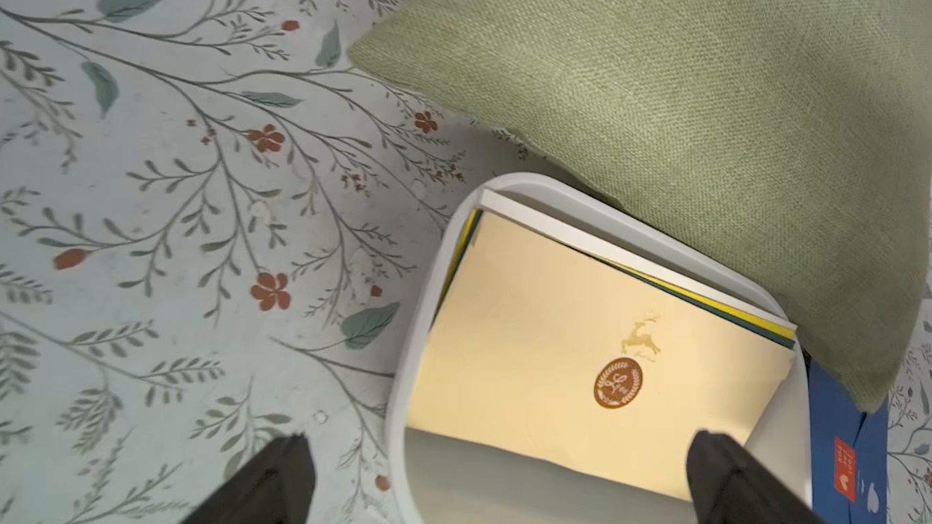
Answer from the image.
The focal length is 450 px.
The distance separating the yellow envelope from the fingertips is 0.127 m.
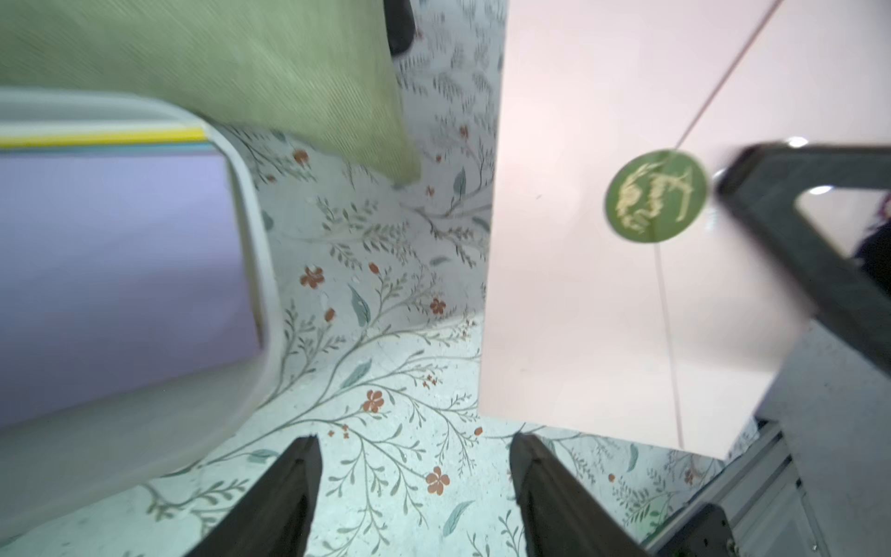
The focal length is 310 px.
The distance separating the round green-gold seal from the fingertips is 0.103 m.
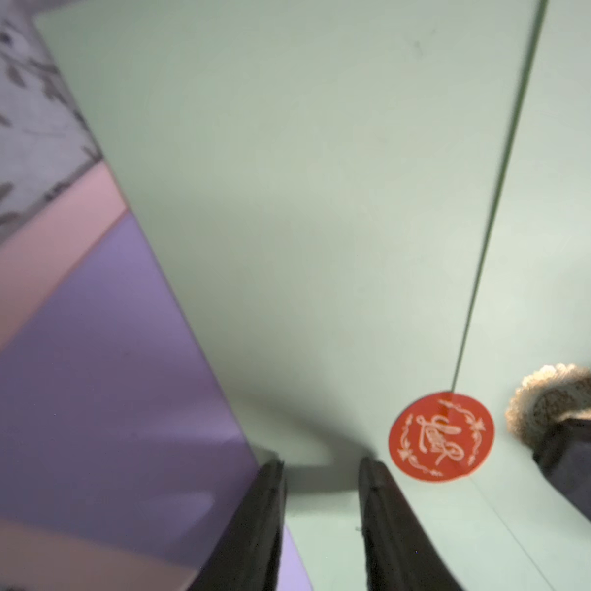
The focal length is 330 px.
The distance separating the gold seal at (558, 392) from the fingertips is 0.068 m.
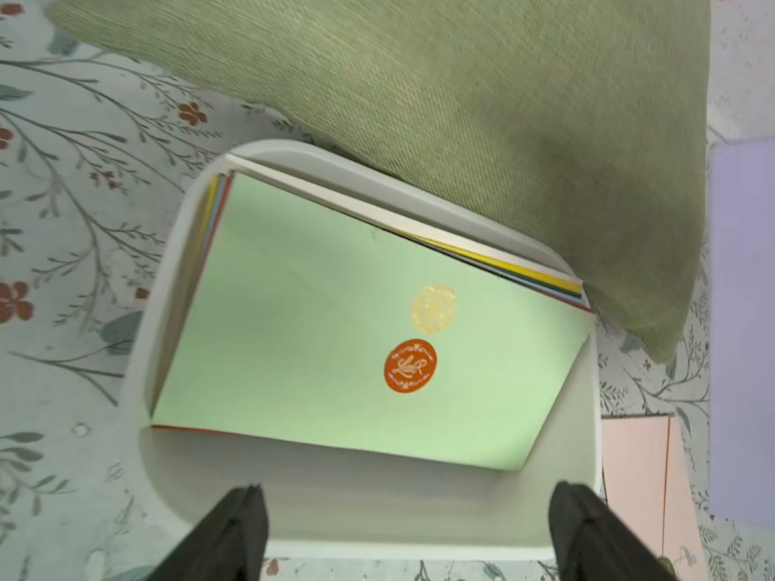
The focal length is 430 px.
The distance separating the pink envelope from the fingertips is 0.330 m.
